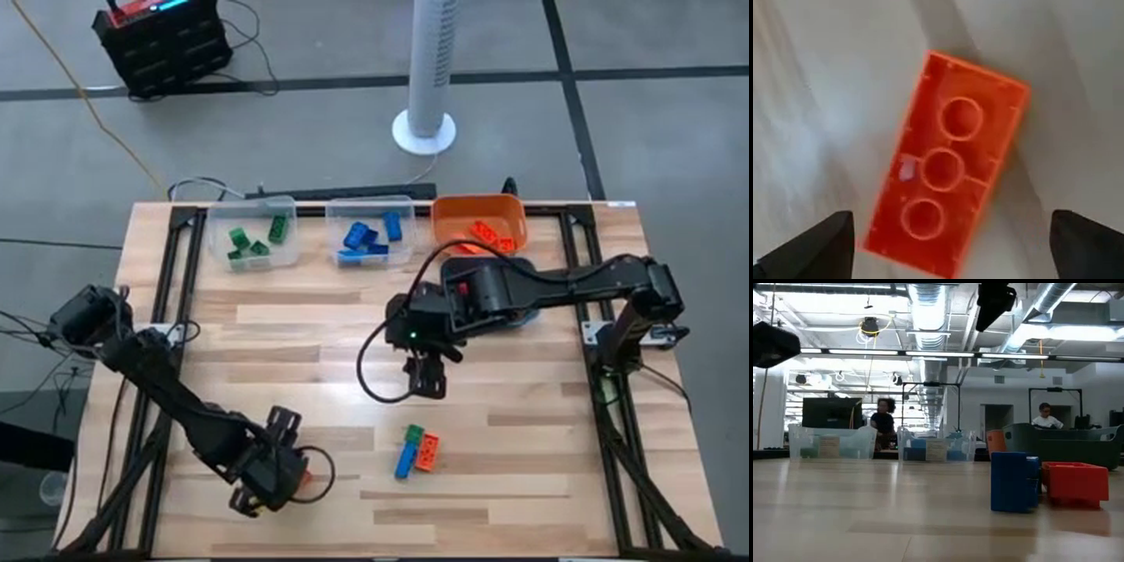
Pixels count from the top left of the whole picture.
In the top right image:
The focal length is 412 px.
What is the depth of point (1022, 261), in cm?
14.6
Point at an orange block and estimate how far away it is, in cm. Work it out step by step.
Location: (946, 162)
Endpoints: (911, 267), (982, 67)
Apparent size = √((982 - 911)² + (267 - 67)²) = 212 px
Physical size ≈ 6.3 cm
Depth = focal length × physical size / apparent size = 412 × 6.3 / 212 = 12.2 cm
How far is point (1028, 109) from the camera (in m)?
0.139
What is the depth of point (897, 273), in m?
0.150
